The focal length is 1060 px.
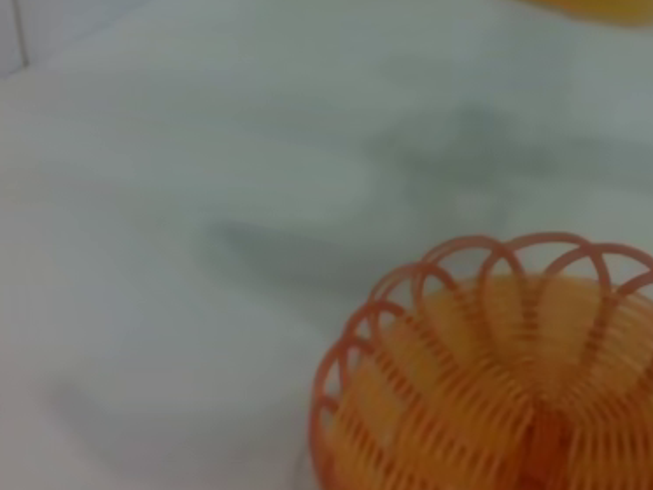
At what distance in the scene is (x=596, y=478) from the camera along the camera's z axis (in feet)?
1.09

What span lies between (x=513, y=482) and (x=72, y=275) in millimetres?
221

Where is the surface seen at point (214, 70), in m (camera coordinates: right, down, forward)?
(-0.073, -0.114, 0.691)

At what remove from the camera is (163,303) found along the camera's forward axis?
1.454 ft

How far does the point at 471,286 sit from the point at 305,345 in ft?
0.24

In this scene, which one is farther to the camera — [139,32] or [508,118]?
[139,32]

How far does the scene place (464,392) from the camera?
0.36 m

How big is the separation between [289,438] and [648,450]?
11.7cm

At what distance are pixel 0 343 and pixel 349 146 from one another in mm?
233

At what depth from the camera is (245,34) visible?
2.482 feet

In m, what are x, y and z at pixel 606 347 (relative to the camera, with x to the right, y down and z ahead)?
(0.098, 0.036, 0.377)

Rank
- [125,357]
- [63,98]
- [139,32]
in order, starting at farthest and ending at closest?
[139,32] > [63,98] > [125,357]

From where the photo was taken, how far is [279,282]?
457 mm

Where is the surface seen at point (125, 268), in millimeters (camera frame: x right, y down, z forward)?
(-88, 10, 470)

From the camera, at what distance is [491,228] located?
497 mm

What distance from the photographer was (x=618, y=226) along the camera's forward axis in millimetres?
496

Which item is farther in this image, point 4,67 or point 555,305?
point 4,67

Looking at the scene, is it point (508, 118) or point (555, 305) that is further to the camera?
point (508, 118)

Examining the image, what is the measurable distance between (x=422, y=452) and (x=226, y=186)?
240 millimetres

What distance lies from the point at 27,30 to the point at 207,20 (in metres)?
0.14

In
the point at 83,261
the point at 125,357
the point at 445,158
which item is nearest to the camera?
the point at 125,357

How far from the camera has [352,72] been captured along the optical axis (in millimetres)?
683

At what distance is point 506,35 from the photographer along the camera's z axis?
2.440ft
